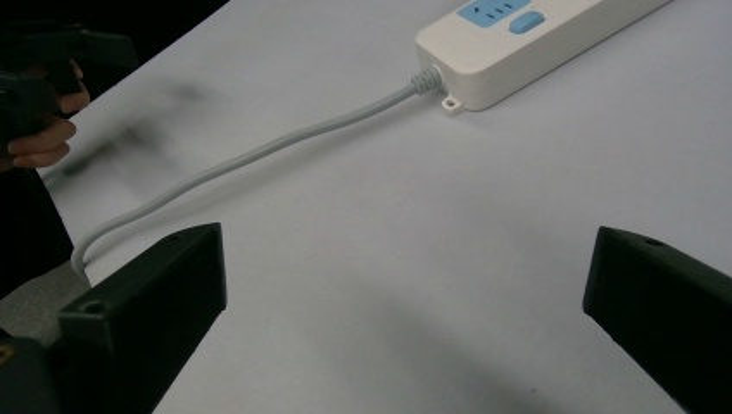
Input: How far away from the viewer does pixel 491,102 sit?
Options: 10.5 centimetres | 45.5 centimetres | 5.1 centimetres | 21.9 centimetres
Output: 21.9 centimetres
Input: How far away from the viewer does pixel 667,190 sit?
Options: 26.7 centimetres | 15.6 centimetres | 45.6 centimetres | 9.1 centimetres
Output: 15.6 centimetres
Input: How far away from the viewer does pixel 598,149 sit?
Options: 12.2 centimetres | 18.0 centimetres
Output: 18.0 centimetres
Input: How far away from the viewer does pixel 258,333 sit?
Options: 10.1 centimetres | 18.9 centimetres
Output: 18.9 centimetres
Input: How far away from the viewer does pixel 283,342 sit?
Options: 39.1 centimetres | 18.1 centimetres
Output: 18.1 centimetres
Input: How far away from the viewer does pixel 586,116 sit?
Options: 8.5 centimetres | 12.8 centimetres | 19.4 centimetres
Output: 19.4 centimetres
